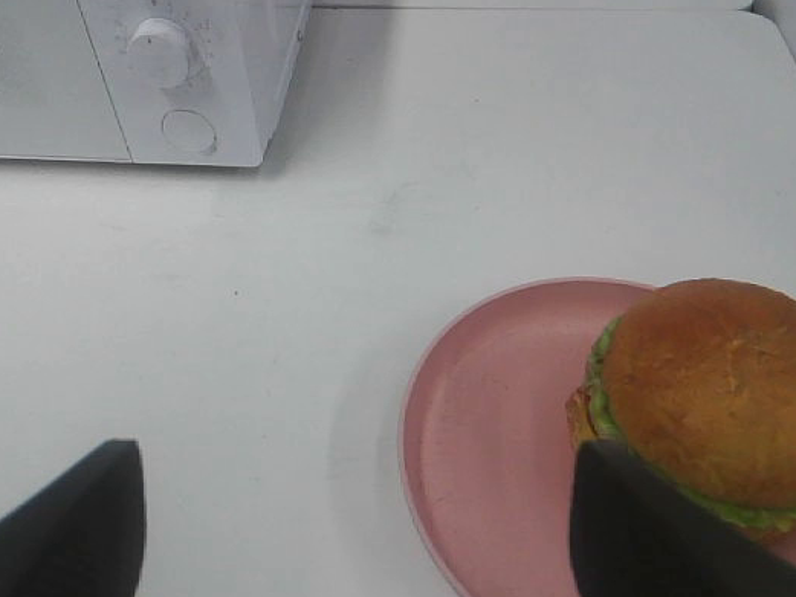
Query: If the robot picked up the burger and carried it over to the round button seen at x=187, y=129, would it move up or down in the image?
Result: up
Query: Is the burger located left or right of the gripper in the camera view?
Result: right
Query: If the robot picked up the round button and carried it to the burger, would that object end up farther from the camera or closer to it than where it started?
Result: closer
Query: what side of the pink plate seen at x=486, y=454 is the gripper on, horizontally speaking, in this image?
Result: left
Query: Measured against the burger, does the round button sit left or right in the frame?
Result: left
